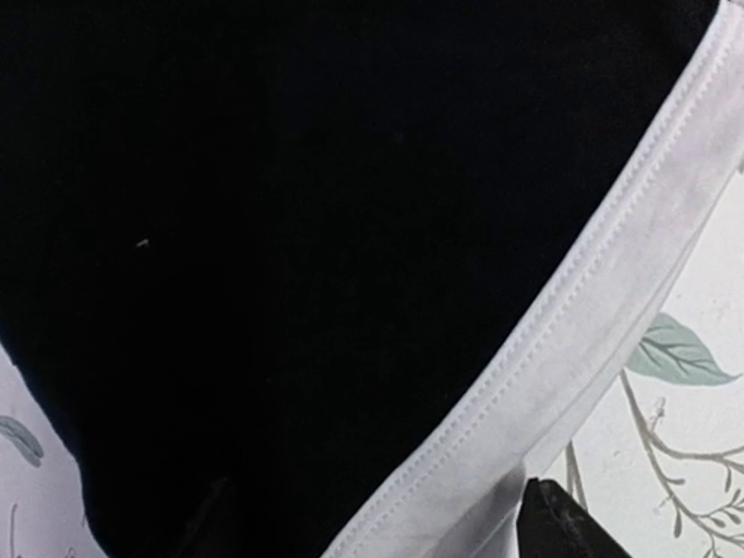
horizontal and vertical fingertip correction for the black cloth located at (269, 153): left 0.024 meters, up 0.060 meters
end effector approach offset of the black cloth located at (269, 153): 0.040 meters
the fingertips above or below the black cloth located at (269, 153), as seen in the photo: below
